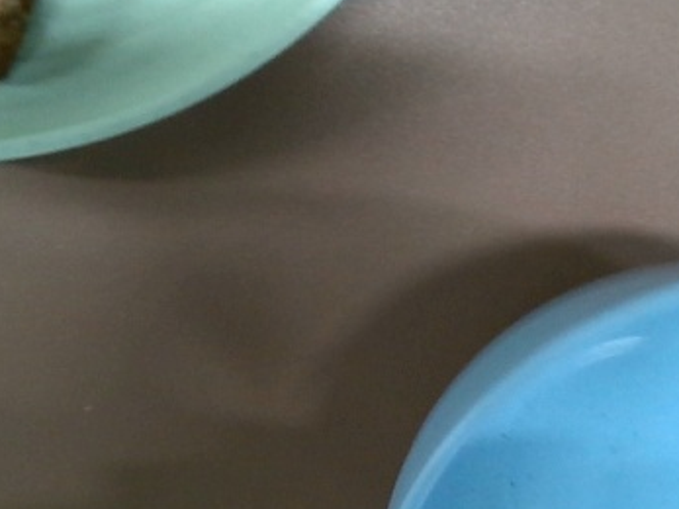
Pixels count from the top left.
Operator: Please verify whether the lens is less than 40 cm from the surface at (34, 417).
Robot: Yes
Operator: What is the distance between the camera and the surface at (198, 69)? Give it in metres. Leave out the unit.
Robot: 0.141
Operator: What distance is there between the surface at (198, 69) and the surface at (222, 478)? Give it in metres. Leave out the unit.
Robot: 0.098
